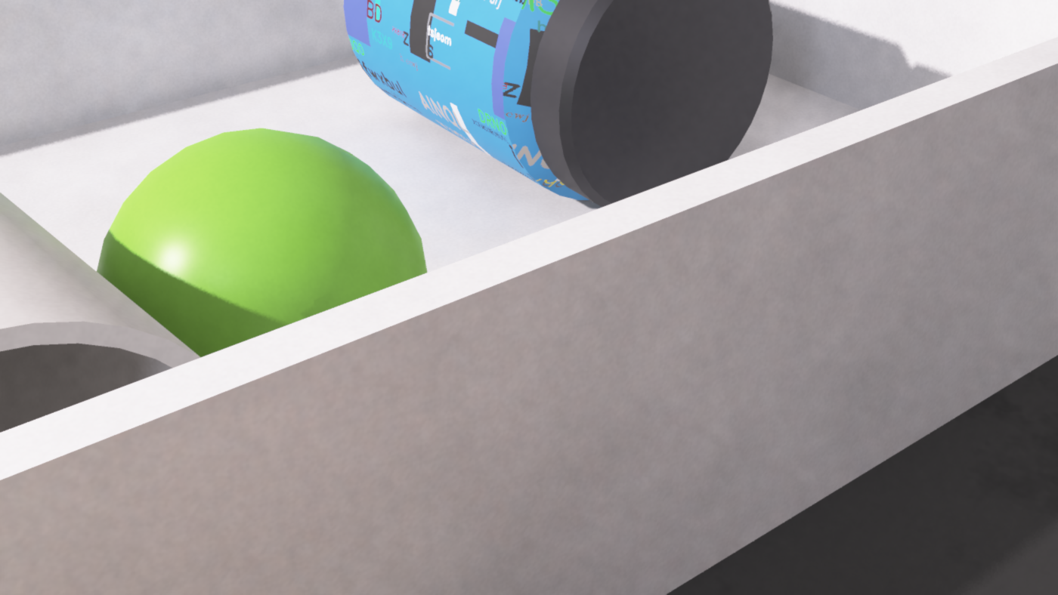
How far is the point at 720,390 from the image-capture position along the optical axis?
0.184 m

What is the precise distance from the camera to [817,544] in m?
0.210

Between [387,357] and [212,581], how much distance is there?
33mm

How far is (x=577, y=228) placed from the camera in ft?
0.510

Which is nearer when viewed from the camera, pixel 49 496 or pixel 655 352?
pixel 49 496

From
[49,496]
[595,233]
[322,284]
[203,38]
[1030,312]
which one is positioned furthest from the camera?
[203,38]

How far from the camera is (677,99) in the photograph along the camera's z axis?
0.946 feet

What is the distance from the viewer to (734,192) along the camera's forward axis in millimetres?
164

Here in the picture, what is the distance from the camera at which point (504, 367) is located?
0.151 meters

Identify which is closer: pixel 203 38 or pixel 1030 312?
pixel 1030 312

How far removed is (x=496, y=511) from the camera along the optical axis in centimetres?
16.3

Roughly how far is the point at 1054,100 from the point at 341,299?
0.131m

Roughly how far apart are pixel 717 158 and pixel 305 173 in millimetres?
138

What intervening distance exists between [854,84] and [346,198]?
0.709 feet

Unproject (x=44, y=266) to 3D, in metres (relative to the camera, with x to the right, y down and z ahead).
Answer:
(-0.067, -0.004, 0.161)

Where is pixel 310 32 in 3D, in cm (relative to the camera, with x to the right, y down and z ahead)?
(-7.4, -9.0, 39.8)

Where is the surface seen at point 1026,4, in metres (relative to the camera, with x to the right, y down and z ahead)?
(0.132, -0.078, 0.310)

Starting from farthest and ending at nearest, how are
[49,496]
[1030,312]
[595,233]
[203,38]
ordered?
[203,38] → [1030,312] → [595,233] → [49,496]

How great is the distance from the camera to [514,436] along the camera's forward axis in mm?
158

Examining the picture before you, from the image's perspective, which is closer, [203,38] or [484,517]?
[484,517]

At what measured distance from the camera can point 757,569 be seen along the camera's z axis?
205 mm

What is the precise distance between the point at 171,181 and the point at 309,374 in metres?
0.083

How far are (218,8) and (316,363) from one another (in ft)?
0.895
